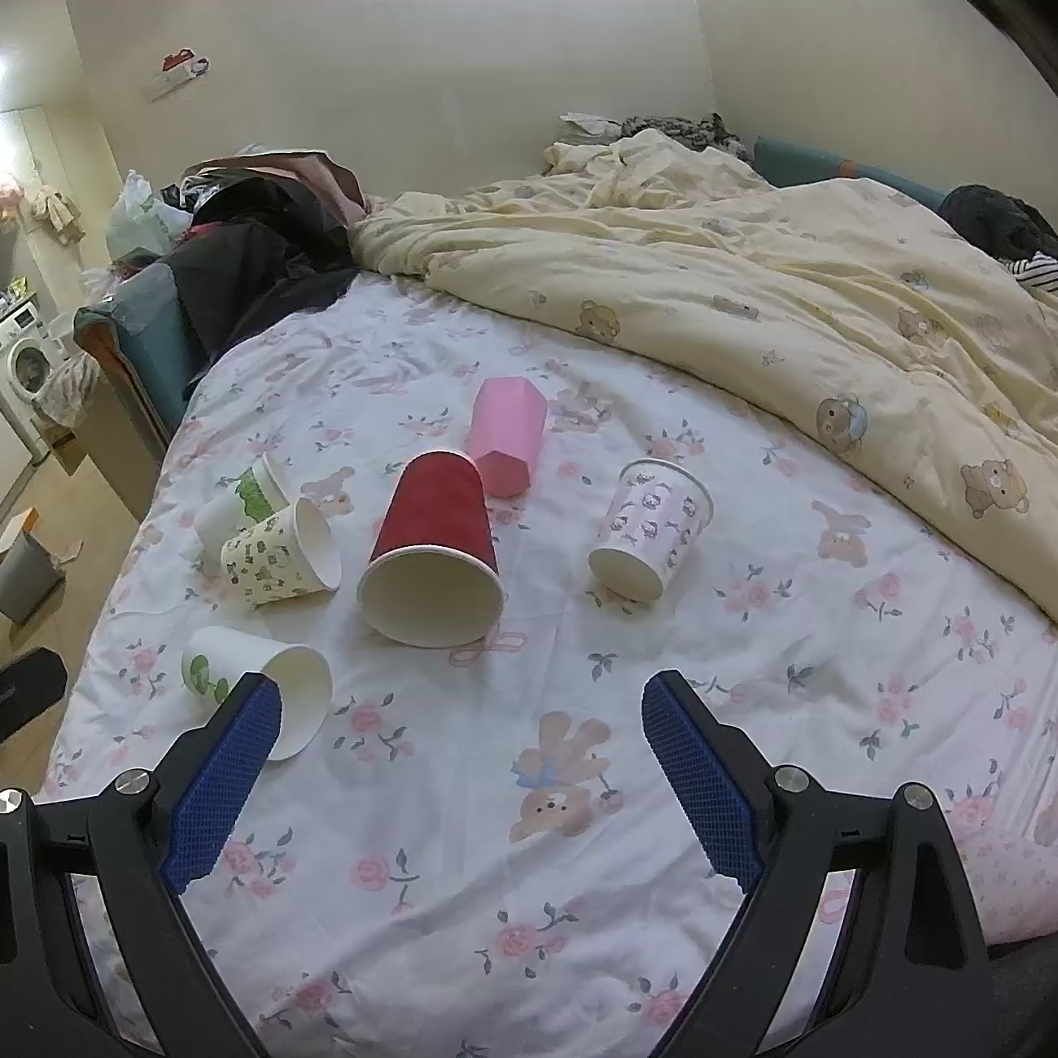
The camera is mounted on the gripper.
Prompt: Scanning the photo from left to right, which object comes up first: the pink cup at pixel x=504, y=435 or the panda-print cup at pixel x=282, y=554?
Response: The panda-print cup.

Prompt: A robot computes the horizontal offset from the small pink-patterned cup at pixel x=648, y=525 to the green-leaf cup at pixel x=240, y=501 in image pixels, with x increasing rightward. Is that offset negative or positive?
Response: Negative.

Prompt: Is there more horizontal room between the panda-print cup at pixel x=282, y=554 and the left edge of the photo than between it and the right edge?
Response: No.

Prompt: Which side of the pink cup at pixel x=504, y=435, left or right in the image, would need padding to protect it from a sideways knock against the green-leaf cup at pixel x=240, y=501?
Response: Left.

